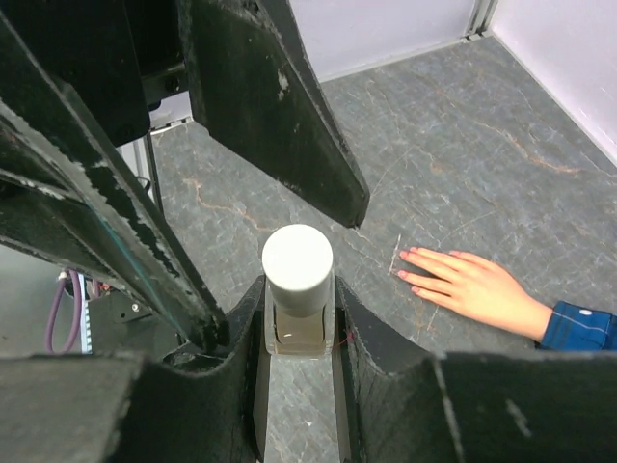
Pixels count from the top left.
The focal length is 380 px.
**Point to the white cap, then give the depth in millimeters.**
<298, 258>, 83 millimetres

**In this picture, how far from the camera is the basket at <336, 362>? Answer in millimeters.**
basket not visible

**Estimate depth: the blue plaid sleeve at <583, 326>. Answer in millimeters.**
~426 millimetres

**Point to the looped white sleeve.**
can't see any looped white sleeve

